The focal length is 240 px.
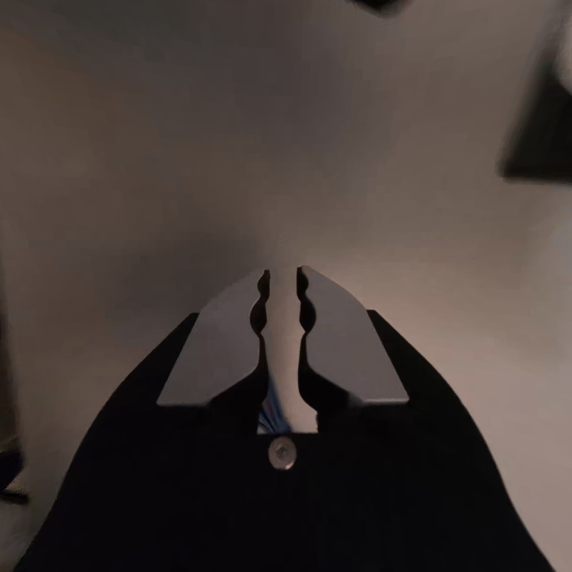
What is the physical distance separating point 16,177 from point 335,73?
0.852 feet

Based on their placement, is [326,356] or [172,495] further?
[326,356]

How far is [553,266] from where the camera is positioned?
213 mm

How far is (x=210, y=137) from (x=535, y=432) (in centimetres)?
38.2

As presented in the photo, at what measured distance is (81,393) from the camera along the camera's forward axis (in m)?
0.195

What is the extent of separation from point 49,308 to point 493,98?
15.86 inches

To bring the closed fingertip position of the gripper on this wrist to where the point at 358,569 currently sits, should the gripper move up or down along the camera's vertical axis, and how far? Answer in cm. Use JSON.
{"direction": "down", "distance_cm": 5.1}

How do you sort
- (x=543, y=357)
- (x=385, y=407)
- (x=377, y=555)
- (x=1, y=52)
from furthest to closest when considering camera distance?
(x=543, y=357)
(x=1, y=52)
(x=385, y=407)
(x=377, y=555)

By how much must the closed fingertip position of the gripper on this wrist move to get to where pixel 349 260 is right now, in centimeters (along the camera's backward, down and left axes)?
(-5.8, -1.4, -5.5)

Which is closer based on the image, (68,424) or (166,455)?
(166,455)

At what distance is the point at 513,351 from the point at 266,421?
226 mm

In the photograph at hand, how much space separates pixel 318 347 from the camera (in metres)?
0.080

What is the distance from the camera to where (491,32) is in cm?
19.9

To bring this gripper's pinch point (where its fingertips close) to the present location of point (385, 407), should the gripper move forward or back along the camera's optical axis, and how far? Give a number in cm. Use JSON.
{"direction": "back", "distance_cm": 8.2}

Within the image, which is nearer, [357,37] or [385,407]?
[385,407]

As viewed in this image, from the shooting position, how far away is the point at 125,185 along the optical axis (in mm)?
188

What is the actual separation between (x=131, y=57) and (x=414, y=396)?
0.914 feet

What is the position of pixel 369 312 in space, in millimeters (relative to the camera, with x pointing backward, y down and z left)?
(-95, 10, -33)

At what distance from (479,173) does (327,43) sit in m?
0.164

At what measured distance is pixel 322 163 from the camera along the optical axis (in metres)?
0.197

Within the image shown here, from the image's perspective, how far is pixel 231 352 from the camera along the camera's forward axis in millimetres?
78

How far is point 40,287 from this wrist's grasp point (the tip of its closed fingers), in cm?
19.7

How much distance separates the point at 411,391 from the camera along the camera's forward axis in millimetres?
66

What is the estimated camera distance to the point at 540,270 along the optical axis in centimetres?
21.3

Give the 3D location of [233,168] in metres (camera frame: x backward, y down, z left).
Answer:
(-0.192, -0.094, 0.042)

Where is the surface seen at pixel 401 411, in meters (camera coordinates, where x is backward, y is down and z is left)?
(-0.062, 0.032, -0.030)

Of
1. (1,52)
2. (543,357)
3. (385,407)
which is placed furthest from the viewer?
(543,357)
